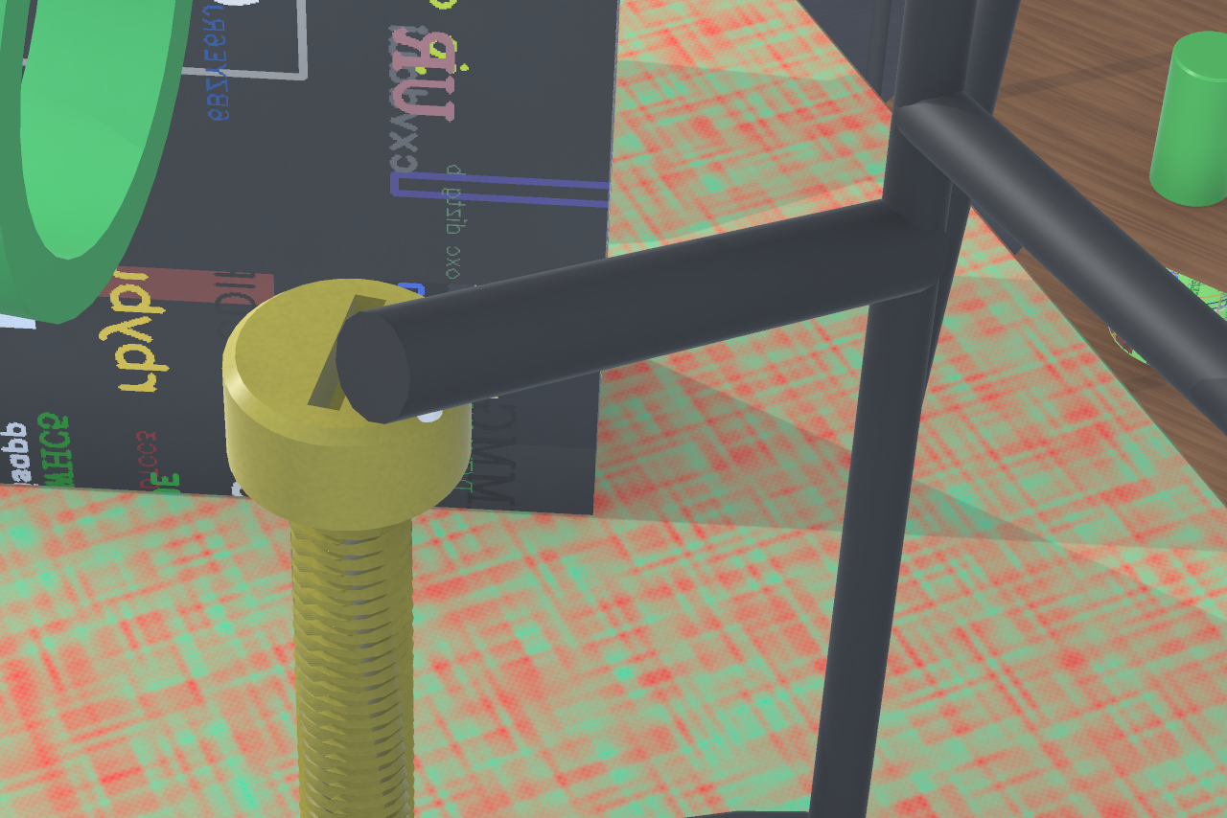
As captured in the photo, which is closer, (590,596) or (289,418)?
(289,418)

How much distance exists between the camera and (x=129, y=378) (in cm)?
70.3

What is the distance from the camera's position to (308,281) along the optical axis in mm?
683

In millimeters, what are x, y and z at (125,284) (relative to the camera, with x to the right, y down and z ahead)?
(-99, -25, 686)

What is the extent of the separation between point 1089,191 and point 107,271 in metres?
1.21

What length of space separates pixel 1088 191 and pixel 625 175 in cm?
94.0

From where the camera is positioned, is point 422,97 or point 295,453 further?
point 422,97

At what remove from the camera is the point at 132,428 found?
71.3 cm

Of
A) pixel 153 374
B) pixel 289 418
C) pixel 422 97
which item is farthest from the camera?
pixel 153 374

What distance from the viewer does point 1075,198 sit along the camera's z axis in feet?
1.34

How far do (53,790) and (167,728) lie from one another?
2.7 centimetres

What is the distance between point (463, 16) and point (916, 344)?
0.651 ft

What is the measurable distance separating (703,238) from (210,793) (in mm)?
272

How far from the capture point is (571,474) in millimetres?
717

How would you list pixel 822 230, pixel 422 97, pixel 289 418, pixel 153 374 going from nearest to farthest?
1. pixel 289 418
2. pixel 822 230
3. pixel 422 97
4. pixel 153 374

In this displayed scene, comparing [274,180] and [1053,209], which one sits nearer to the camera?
[1053,209]

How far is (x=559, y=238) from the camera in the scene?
2.208 ft

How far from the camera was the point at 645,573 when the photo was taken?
714 millimetres

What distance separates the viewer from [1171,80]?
66.01 inches

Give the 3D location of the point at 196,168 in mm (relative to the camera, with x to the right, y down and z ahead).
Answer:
(-82, -47, 664)

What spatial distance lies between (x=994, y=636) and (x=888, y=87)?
1.52 meters

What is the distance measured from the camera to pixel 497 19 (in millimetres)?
637

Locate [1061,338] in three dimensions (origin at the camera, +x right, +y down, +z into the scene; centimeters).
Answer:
(10.3, -1.6, 77.5)
